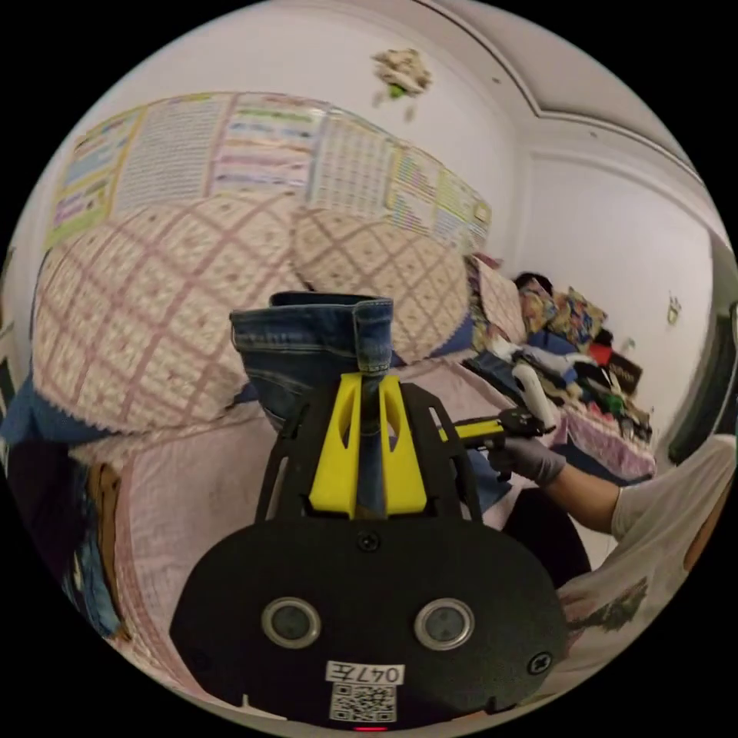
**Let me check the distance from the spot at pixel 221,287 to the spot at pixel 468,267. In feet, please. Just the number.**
5.9

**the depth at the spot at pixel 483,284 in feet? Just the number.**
5.4

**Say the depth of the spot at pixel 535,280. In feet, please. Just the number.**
7.5

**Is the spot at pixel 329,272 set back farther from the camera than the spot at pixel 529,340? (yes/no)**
no

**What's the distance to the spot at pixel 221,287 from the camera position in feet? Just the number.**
1.9

